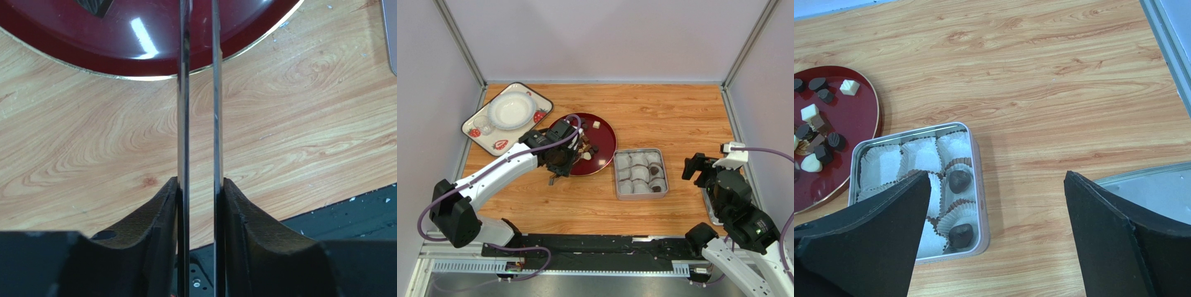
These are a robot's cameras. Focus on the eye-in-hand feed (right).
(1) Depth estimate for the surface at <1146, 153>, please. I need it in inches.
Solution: Roughly 15.1 inches
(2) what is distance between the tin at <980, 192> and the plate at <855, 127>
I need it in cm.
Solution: Roughly 27.8 centimeters
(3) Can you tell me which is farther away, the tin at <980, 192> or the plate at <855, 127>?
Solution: The plate
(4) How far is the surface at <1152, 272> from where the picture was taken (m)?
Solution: Roughly 0.064 meters
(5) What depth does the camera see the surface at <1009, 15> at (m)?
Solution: Roughly 0.542 meters
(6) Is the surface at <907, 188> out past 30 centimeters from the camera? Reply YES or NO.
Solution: NO
